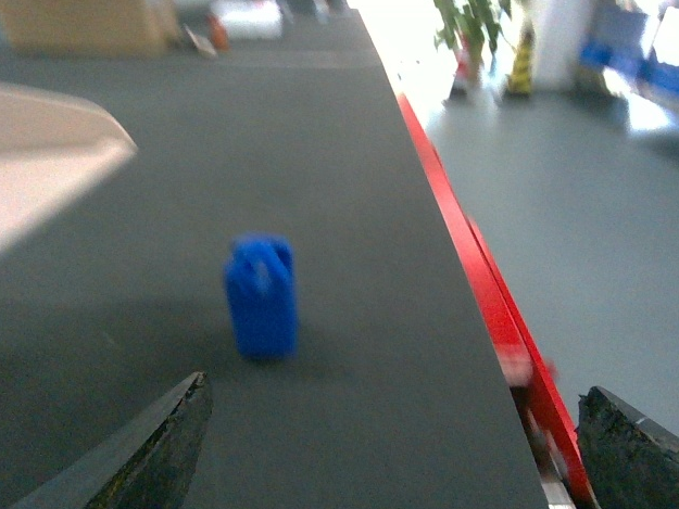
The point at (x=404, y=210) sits 554 millimeters from the camera.
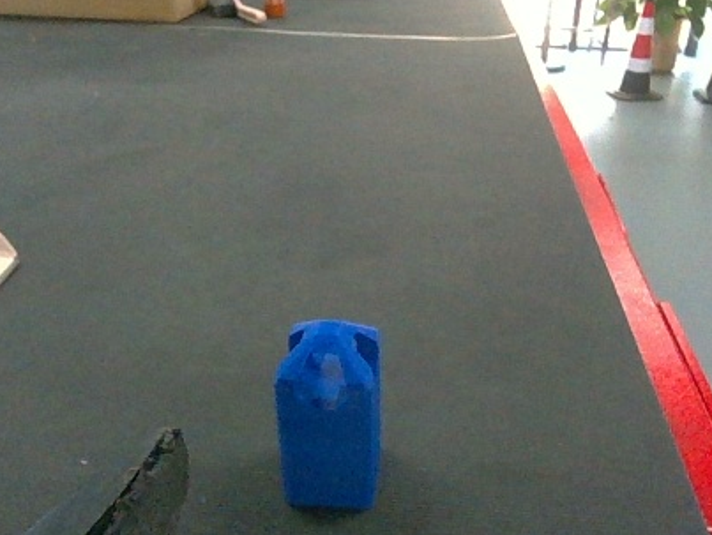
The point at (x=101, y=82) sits 1074 millimeters from the camera.
